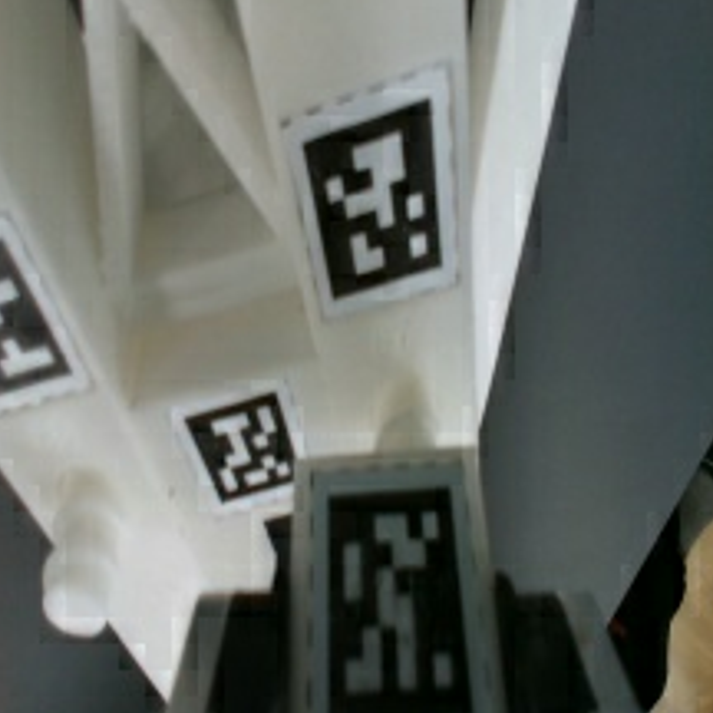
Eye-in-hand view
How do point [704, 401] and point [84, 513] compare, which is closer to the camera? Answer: Point [84, 513].
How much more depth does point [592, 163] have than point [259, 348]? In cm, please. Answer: 10.3 cm.
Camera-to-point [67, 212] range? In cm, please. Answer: 9.7 cm.
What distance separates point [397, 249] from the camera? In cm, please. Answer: 9.6 cm.
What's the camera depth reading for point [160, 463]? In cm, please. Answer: 11.9 cm.
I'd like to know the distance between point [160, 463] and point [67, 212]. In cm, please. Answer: 3.7 cm.
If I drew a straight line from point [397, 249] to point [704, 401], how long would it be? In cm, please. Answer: 27.4 cm.
